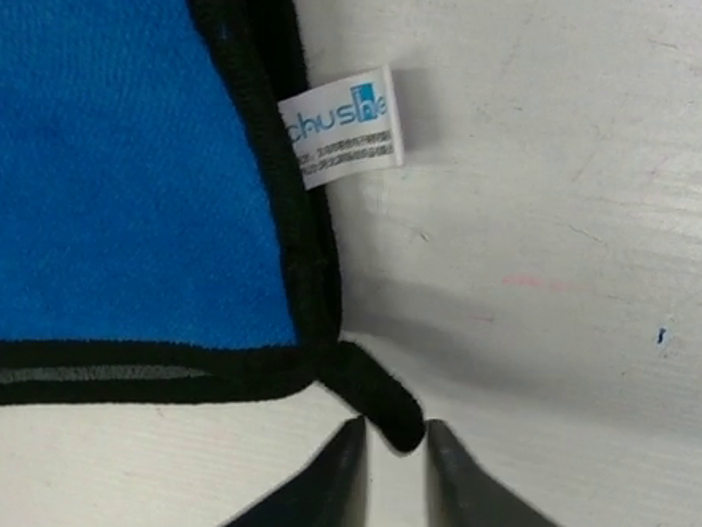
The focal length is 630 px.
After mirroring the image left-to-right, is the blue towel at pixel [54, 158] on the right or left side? right
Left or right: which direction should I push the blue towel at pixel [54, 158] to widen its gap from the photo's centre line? left
